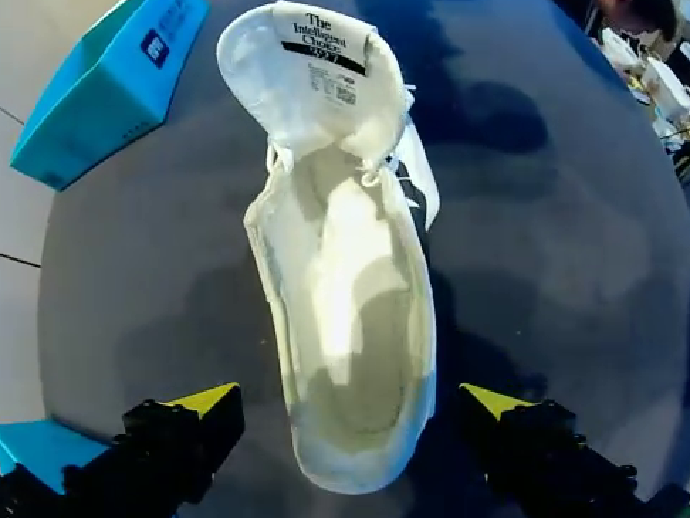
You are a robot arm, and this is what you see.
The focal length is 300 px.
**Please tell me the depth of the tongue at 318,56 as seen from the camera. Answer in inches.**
Roughly 3.7 inches from the viewpoint.

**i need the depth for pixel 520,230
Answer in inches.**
Pixel 520,230 sits about 8.2 inches away.

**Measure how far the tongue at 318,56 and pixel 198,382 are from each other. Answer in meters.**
They're about 0.255 meters apart.

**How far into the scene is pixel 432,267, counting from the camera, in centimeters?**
Close to 21.5 centimeters.

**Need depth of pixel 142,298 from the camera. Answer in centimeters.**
I'd say 25.7 centimeters.

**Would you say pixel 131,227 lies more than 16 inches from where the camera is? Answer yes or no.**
No

